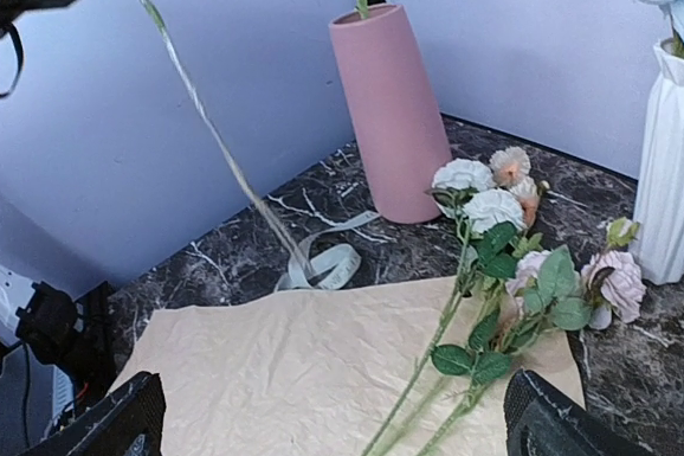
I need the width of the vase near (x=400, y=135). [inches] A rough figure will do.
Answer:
4 in
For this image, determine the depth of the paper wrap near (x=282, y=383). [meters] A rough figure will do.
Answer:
0.40 m
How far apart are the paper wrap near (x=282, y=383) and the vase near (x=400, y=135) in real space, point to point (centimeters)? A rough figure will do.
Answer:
30 cm
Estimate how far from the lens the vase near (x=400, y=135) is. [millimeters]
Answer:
458 mm
